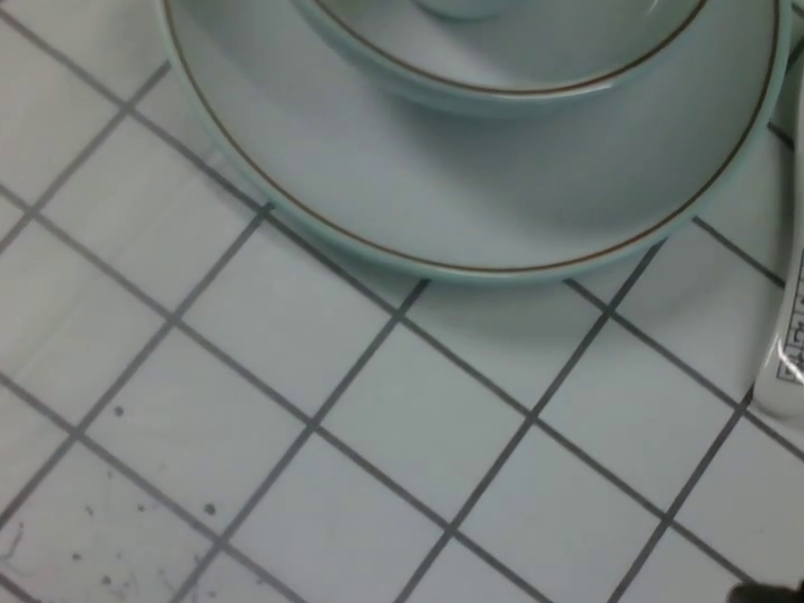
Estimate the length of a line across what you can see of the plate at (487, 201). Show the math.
True size ≈ 15.2 cm
Edge pixels: (211, 130), (762, 130)
Size in pixels = 762 - 211 = 551 px
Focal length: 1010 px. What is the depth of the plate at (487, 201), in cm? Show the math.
Distance from the camera = focal length · true size / size in pixels = 1010 · 15.2 / 551 = 27.9 cm
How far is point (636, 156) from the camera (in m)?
0.291
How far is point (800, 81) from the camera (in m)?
0.301
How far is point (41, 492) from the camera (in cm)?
26.3
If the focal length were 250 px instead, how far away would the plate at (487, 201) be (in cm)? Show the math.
Distance from the camera = focal length · true size / size in pixels = 250 · 15.2 / 551 = 6.9 cm
